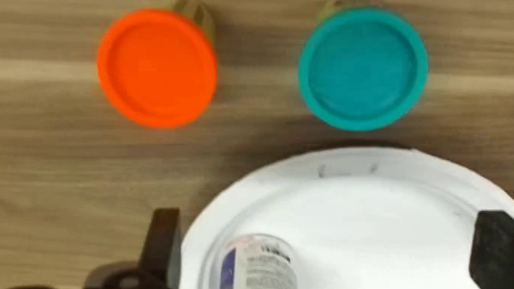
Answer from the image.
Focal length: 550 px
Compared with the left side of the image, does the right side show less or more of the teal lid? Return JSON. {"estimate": "more"}
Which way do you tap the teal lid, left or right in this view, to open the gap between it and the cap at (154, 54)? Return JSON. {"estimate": "right"}
